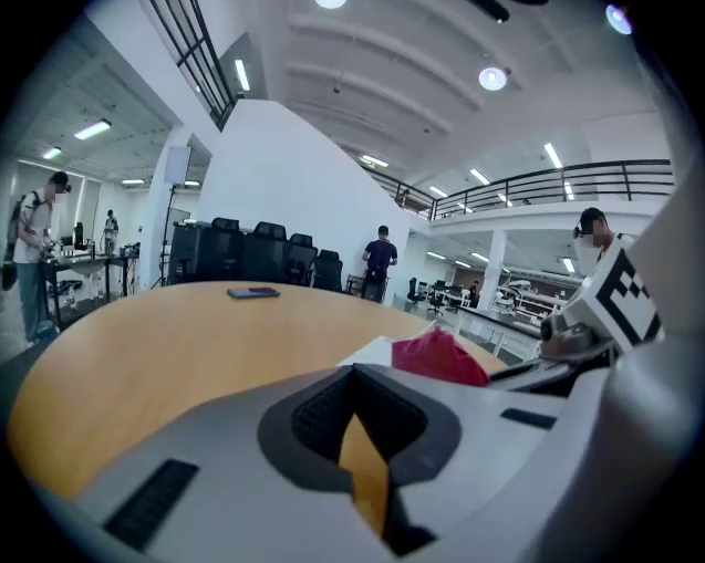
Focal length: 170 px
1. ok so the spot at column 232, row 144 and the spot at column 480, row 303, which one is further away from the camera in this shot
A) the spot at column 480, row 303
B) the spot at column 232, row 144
A
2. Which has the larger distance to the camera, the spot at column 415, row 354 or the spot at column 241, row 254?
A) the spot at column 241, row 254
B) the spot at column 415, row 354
A
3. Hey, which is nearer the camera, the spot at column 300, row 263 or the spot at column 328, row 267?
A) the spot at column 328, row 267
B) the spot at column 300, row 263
B
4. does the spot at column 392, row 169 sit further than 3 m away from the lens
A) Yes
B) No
A
